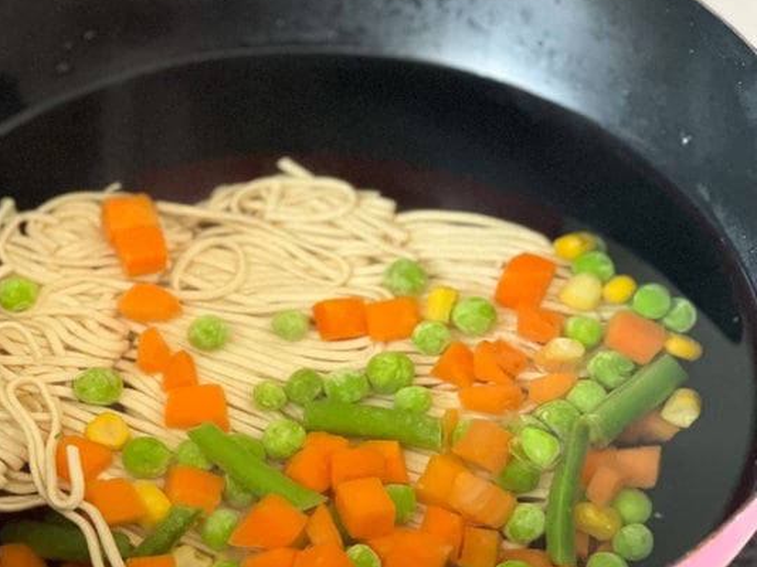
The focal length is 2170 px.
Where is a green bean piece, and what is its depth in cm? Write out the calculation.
Location: (566, 495)
Opposite edges: (554, 563), (579, 417)
Size in pixels = √((579 - 554)² + (563 - 417)²) = 148 px
Actual size ≈ 3.1 cm
Distance from the camera = focal length × actual size / size in pixels = 2170 × 3.1 / 148 = 45.5 cm
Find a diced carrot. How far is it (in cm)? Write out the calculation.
Location: (268, 525)
Opposite edges: (228, 539), (304, 512)
Size in pixels = √((304 - 228)² + (539 - 512)²) = 81 px
Actual size ≈ 1.7 cm
Distance from the camera = focal length × actual size / size in pixels = 2170 × 1.7 / 81 = 45.5 cm
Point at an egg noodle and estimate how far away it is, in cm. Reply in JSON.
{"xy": [82, 329], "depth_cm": 49.9}
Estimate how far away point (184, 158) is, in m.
0.535
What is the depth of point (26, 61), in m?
0.540
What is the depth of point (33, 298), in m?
0.502
